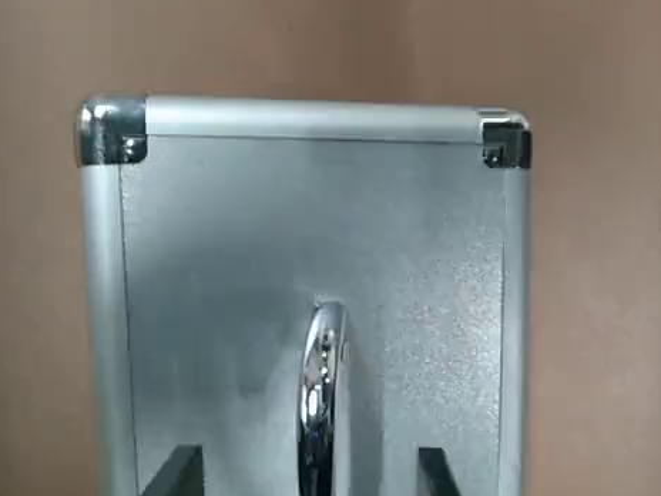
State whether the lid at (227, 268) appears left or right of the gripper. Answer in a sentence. Relative to the end effector, the lid at (227, 268) falls on the left.
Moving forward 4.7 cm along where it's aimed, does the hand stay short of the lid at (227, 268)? No.
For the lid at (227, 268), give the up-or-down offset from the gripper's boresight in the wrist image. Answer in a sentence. Measured in the wrist cam image, the lid at (227, 268)'s vertical distance from the end effector's aim line is 5.4 cm up.
